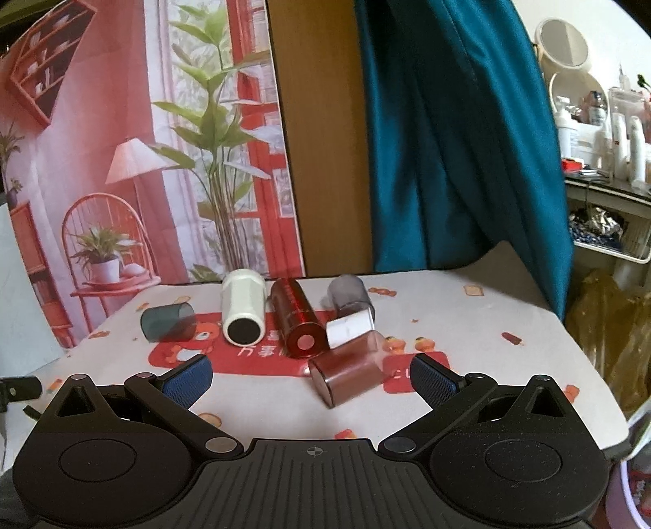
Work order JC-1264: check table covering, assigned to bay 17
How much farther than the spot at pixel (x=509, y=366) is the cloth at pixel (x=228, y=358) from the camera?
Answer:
114 mm
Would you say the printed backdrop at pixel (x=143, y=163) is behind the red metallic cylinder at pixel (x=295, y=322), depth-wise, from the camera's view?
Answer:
yes
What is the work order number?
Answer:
The work order number is JC-1264.
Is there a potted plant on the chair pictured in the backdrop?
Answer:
Yes, there is.
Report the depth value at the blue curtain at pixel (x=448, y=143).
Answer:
468 mm
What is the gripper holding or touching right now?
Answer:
The gripper is not holding anything; its jaws are open and empty.
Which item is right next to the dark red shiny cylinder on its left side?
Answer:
A cream-white cylinder with a dark round end is next to it on the left.
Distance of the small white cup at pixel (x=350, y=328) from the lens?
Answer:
420 mm
